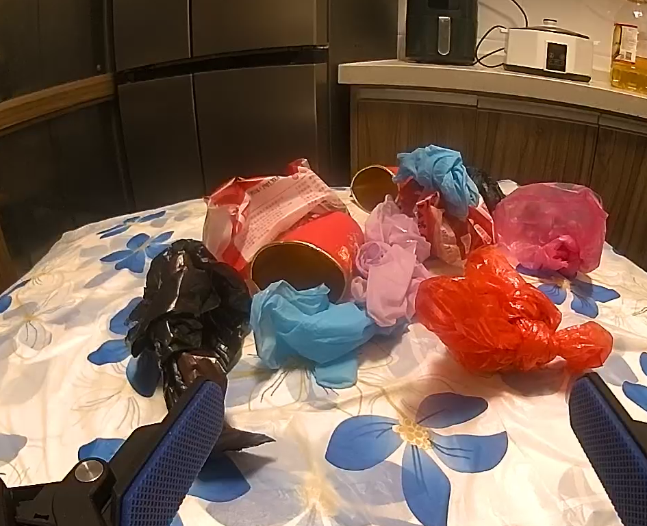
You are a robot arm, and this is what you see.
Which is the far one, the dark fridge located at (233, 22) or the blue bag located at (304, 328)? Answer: the dark fridge
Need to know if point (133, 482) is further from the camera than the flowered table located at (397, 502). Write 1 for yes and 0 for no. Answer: 0
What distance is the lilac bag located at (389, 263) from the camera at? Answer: 30.8 cm
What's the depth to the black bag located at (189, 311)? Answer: 23.4 cm
